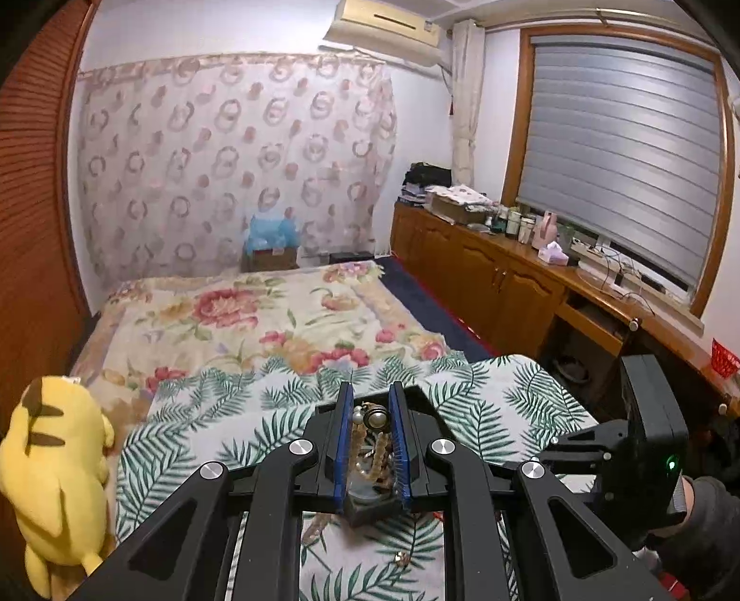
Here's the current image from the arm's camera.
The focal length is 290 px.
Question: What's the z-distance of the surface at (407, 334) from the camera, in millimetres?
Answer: The camera is 1036 mm from the surface at (407, 334).

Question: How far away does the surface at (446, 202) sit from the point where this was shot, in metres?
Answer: Around 1.747 m.

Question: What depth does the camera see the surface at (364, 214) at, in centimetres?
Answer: Depth: 216.9 cm.

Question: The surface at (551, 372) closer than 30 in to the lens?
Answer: No.

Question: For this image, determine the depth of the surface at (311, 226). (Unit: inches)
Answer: About 81.0 in.

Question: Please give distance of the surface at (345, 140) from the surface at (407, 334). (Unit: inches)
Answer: Estimated: 60.2 in.

